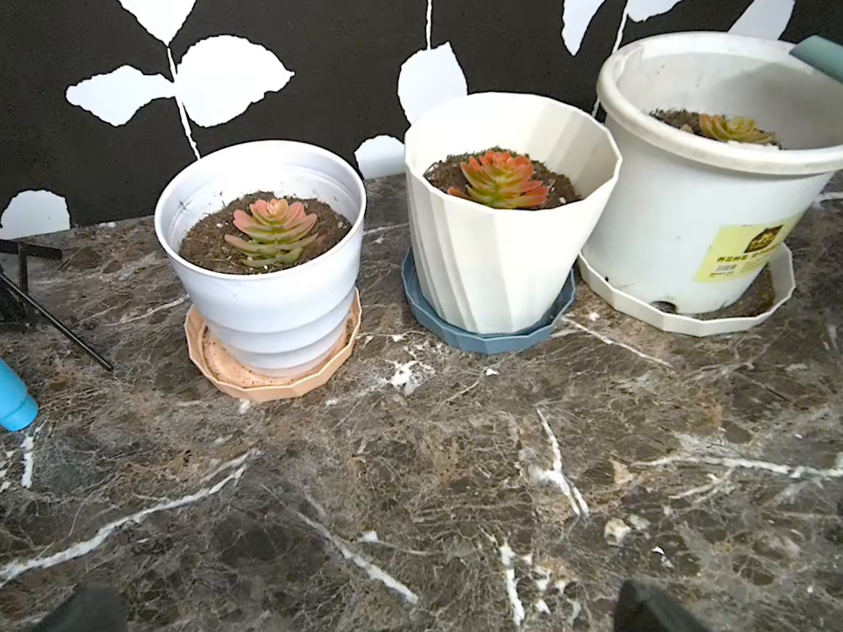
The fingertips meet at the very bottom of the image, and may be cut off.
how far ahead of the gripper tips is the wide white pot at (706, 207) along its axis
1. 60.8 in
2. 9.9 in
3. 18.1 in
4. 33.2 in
2
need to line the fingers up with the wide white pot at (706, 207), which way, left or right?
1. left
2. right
2
